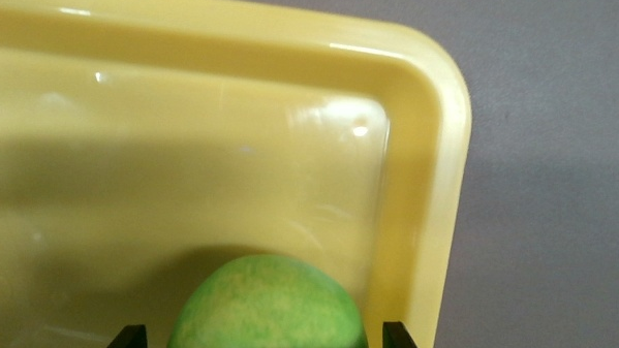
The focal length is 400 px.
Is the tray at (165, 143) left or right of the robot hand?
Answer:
Looks like left.
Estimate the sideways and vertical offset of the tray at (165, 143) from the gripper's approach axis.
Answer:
Move 4.4 centimetres left and 7.7 centimetres up.
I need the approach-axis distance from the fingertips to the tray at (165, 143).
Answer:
1.9 centimetres from the fingertips.
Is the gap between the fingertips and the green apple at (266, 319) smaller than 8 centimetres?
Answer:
Yes
